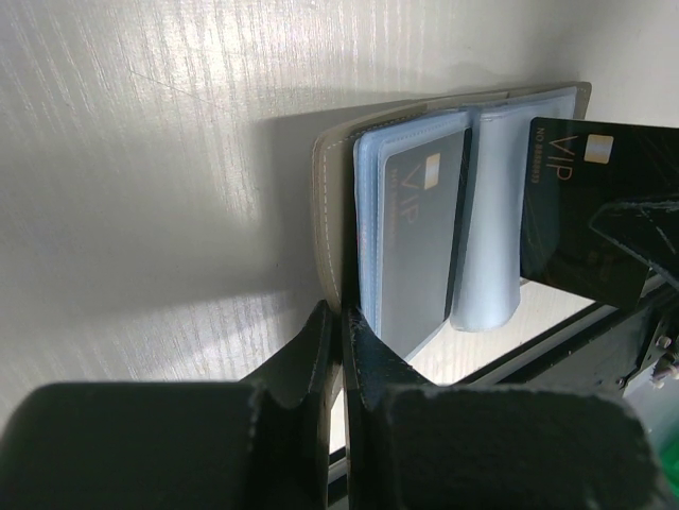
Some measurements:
Operator: From the camera's point of view, is the credit card at pixel <577, 213> or the wallet at pixel <329, 202> farther away?
Robot: the credit card
Operator: From the camera's point of view, is pixel <419, 333> or the table at pixel <159, 159> farther away?
Robot: pixel <419, 333>
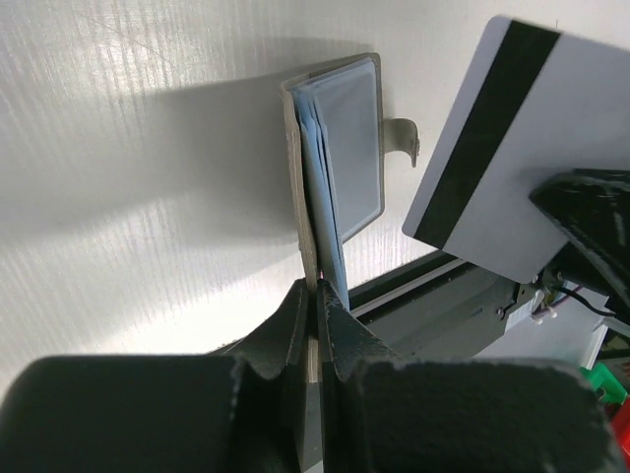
Operator: From the camera's point of view, is pixel <386, 140> or the card at pixel <512, 168> farther away?
Robot: pixel <386, 140>
Operator: From the camera's point of view, is pixel <204, 70> or pixel <606, 332> farther away?
Robot: pixel <606, 332>
